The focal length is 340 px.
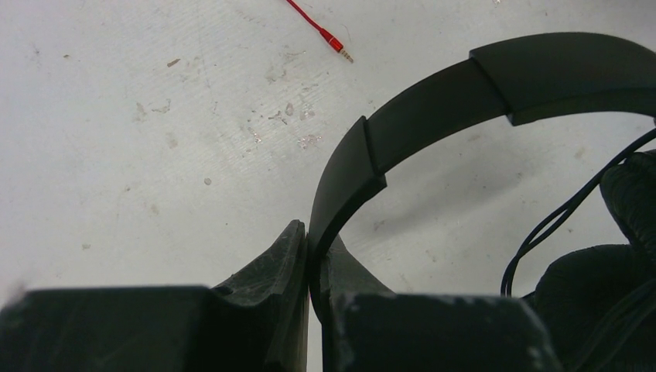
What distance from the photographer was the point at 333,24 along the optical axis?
0.956 feet

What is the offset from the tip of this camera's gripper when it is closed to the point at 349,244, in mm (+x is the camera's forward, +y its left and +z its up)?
(165, -27, -34)

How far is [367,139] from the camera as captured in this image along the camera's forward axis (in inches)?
3.42

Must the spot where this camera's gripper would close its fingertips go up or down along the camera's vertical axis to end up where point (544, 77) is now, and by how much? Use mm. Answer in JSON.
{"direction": "up", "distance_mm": 41}

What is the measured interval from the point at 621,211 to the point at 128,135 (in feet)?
1.144

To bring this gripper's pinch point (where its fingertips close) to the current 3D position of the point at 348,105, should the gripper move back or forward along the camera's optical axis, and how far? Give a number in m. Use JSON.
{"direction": "forward", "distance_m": 0.150}

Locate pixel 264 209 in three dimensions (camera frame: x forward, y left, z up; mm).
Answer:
(312, 58, -18)

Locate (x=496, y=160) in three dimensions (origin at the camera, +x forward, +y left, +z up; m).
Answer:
(0.302, -0.154, 0.027)

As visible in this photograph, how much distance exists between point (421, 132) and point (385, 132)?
0.011 m

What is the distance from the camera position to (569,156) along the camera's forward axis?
11.81 inches

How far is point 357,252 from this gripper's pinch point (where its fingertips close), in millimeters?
174

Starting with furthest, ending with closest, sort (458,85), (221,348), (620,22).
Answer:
(620,22)
(458,85)
(221,348)

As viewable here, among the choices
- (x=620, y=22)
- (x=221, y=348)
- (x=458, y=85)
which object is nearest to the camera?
(x=221, y=348)

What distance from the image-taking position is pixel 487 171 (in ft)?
0.995

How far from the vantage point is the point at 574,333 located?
0.477 ft

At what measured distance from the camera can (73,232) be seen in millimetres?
319

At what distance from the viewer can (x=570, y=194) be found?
304 mm

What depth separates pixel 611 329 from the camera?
13.9 cm

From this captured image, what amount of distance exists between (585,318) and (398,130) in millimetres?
138

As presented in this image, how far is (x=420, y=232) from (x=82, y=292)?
11.83 inches

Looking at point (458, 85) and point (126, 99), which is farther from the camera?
point (126, 99)

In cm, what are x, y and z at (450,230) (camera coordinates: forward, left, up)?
(31.1, -11.6, -3.7)

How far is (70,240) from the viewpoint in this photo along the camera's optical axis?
32.0 cm

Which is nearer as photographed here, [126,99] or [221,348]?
[221,348]

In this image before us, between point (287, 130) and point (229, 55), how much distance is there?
84 mm

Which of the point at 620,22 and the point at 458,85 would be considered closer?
the point at 458,85

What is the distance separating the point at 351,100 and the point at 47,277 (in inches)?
13.40
